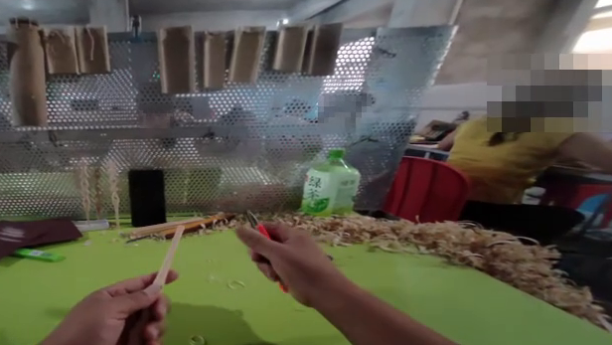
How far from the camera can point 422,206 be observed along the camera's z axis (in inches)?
79.89

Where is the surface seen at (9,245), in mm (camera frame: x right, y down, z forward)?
(-513, 168, 414)

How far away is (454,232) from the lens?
0.755m

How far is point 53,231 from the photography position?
49.5 centimetres

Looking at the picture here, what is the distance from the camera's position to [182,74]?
62.1 cm

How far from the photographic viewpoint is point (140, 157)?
141.7cm

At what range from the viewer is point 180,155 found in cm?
149.7

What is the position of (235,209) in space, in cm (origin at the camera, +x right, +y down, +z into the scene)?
(-15.5, 11.8, 81.4)

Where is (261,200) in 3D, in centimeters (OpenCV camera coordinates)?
(-10.5, 9.7, 92.5)

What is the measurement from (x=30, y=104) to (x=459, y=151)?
6.269 ft

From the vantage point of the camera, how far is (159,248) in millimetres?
545

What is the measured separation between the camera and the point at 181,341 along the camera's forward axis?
1.026 ft

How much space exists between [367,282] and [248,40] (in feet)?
1.954

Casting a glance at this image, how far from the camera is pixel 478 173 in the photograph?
195.9 cm

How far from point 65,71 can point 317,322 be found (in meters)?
0.671
